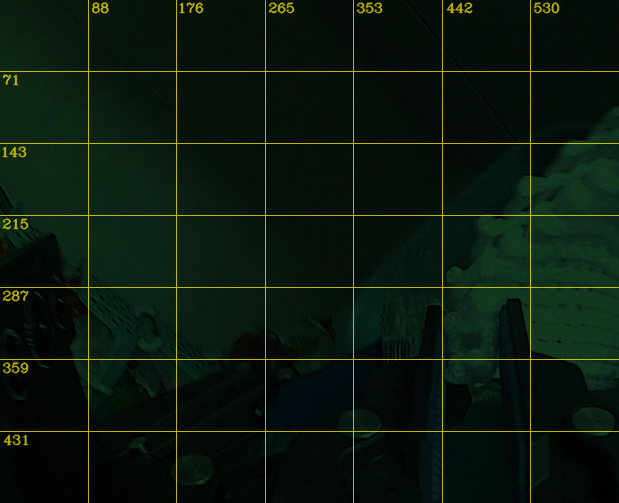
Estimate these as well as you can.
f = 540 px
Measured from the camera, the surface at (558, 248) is 109 mm away.
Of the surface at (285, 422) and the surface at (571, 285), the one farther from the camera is the surface at (285, 422).
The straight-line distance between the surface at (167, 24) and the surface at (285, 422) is 1119 mm.
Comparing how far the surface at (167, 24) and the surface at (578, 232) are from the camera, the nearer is the surface at (578, 232).
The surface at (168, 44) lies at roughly 1124 mm from the camera.
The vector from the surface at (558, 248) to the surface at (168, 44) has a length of 1176 mm.
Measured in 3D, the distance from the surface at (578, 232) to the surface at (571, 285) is 12 mm.
